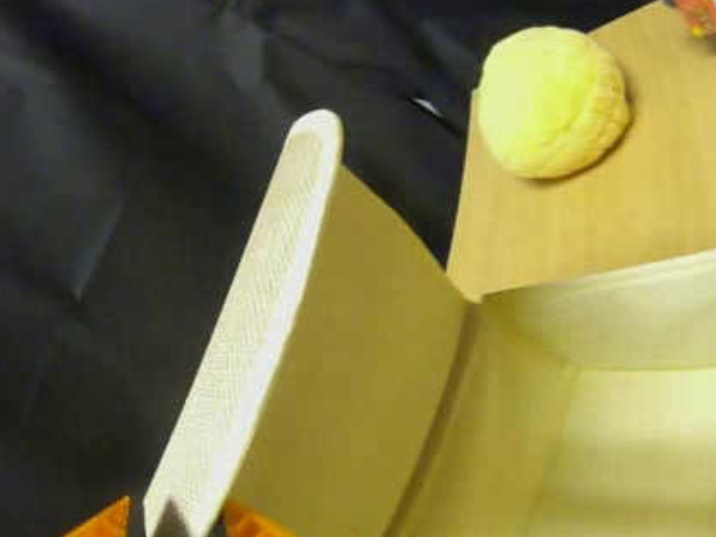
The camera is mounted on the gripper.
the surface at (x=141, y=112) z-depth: 83 cm
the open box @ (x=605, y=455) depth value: 37 cm
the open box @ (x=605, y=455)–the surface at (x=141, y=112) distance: 83 cm
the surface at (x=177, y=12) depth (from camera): 84 cm
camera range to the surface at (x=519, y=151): 52 cm
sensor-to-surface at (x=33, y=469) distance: 61 cm
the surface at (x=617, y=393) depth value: 39 cm
